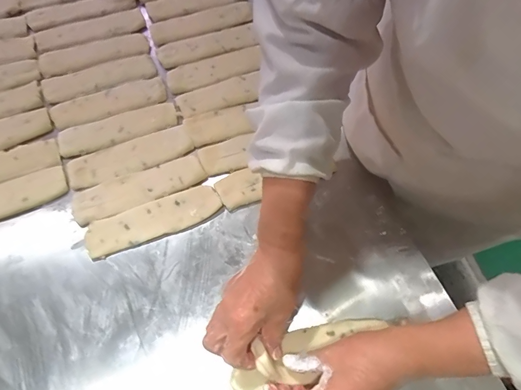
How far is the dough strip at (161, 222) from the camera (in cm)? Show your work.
Opposite edges: (85, 245), (220, 198)
Real span ~ 20.7 cm
Apparent span = sqrt((220 - 85)**2 + (245 - 198)**2) = 143 px
Focal length ~ 350 px
Depth = focal length * real span / apparent span = 350 * 20.7 / 143 = 50.7 cm
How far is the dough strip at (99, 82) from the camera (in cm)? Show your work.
Opposite edges: (42, 93), (153, 63)
Real span ~ 19.8 cm
Apparent span = sqrt((153 - 42)**2 + (93 - 63)**2) = 115 px
Depth = focal length * real span / apparent span = 350 * 19.8 / 115 = 60.3 cm
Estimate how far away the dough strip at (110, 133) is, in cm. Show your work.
Opposite edges: (58, 146), (176, 112)
Real span ~ 19.8 cm
Apparent span = sqrt((176 - 58)**2 + (146 - 112)**2) = 123 px
Depth = focal length * real span / apparent span = 350 * 19.8 / 123 = 56.3 cm
